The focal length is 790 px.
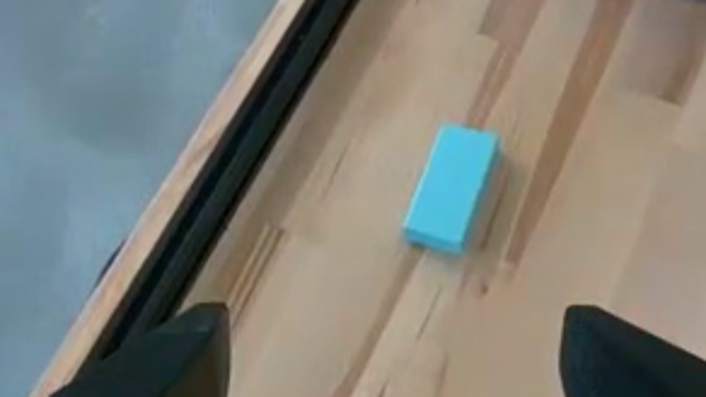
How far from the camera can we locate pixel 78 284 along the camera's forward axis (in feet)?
4.467

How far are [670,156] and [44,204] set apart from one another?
128.1cm

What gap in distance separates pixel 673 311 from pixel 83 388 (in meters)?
0.327

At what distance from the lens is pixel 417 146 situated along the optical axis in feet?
1.332

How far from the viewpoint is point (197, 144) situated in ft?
1.354

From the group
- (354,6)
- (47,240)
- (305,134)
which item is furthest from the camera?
(47,240)

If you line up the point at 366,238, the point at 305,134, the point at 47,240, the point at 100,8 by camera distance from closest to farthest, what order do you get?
the point at 366,238
the point at 305,134
the point at 47,240
the point at 100,8

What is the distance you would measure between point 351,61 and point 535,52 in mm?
99

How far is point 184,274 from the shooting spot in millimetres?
381

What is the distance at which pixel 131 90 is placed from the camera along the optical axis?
1.528 meters

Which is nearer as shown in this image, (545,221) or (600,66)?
(545,221)

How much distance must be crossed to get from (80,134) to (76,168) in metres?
0.073

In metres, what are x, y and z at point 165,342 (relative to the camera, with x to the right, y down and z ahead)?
(-0.022, 0.017, 0.090)

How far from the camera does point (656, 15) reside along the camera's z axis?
1.389 ft

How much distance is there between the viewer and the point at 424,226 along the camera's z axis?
14.57 inches

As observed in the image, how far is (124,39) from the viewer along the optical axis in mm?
1586

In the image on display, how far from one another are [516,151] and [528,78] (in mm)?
44

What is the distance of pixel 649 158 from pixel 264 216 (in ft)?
0.634

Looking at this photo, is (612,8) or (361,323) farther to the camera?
(612,8)

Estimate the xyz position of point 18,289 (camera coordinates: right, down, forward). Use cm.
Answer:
(-59.4, 16.1, 137.2)

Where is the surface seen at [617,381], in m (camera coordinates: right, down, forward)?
(0.031, 0.021, 0.091)

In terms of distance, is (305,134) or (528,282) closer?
(528,282)

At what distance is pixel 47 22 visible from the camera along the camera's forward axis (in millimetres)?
1635
